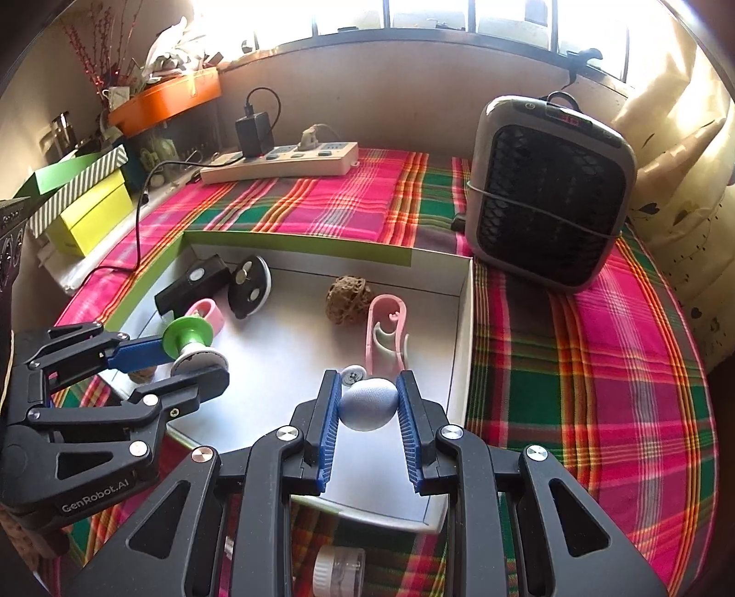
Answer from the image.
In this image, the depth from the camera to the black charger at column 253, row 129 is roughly 13 inches.
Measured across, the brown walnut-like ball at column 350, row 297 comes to 1 inch.
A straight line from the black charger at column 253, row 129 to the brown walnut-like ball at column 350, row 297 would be 13 inches long.
